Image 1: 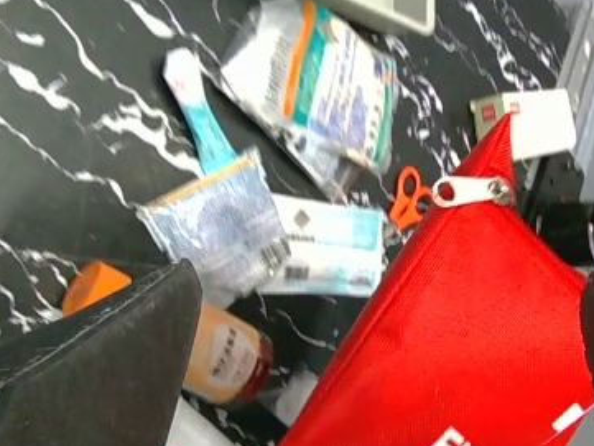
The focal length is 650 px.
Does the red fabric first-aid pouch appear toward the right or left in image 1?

Right

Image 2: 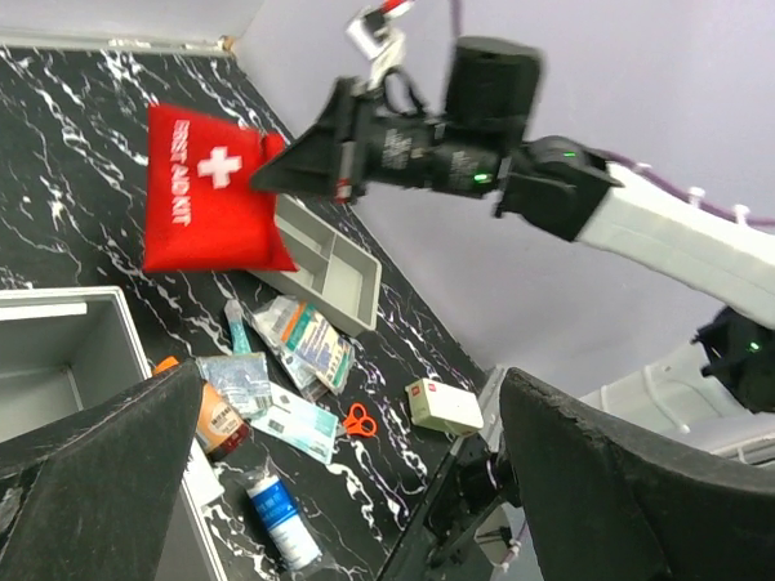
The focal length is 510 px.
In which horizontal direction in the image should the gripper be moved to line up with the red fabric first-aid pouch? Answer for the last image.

Left

